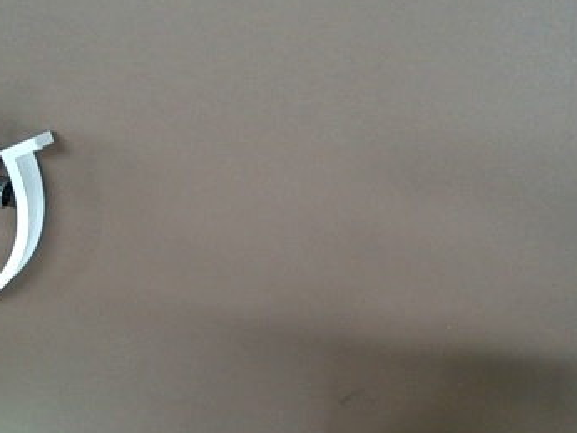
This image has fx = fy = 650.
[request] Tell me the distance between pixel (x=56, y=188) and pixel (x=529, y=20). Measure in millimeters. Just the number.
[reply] 300
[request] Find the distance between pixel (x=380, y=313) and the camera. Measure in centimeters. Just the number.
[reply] 44
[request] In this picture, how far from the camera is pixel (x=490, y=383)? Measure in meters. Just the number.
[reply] 0.45
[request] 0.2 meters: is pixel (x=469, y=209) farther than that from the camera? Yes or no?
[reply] yes
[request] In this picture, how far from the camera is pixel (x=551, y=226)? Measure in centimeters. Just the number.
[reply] 41
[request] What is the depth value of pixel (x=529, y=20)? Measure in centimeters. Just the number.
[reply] 37
